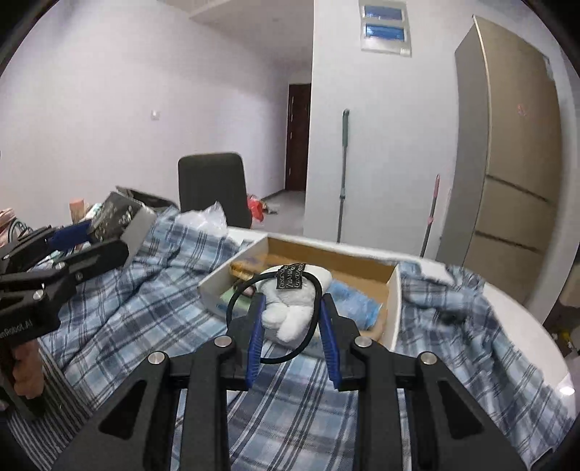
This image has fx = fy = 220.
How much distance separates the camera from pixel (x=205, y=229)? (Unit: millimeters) Approx. 459 mm.
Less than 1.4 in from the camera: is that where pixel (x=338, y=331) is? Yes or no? No.
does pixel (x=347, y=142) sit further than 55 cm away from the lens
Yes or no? Yes.
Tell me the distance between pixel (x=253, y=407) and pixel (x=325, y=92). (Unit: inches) Approx. 59.5 in.
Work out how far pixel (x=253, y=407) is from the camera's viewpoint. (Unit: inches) Approx. 6.4 in.
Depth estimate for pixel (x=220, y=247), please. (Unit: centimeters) Approx. 40.1 cm.
